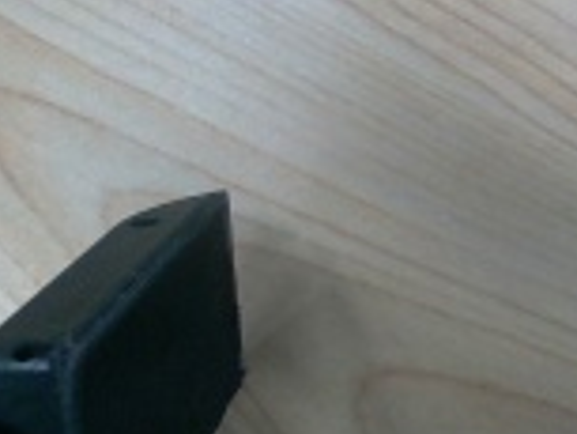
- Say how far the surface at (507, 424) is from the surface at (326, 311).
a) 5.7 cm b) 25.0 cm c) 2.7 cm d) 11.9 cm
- c)
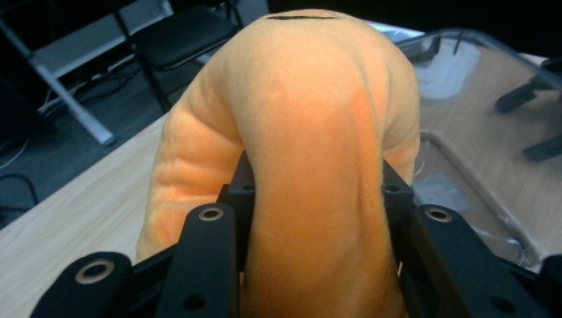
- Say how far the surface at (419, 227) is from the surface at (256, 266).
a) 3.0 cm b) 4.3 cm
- b)
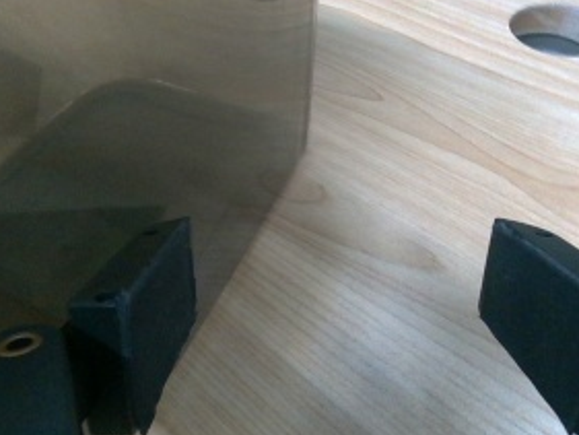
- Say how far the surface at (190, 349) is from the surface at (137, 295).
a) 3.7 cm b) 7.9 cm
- b)
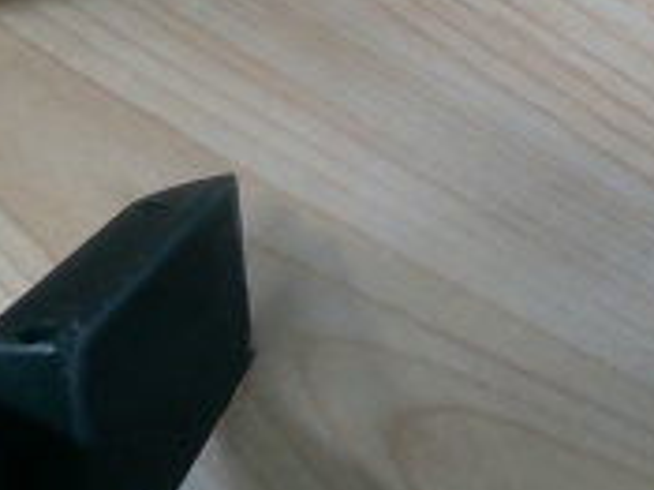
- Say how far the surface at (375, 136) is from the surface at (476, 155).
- 1.5 cm
